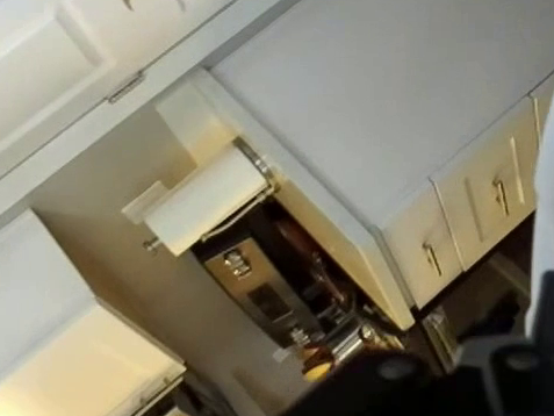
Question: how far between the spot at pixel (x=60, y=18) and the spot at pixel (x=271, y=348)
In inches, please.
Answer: 66.4

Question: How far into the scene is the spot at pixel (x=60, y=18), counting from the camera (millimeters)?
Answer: 2156

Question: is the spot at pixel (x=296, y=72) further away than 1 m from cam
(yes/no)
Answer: Yes.

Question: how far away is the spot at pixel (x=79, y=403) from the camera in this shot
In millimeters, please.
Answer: 2222

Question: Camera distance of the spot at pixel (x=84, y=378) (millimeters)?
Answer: 2181

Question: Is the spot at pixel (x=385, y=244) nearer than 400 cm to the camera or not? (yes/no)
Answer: Yes.

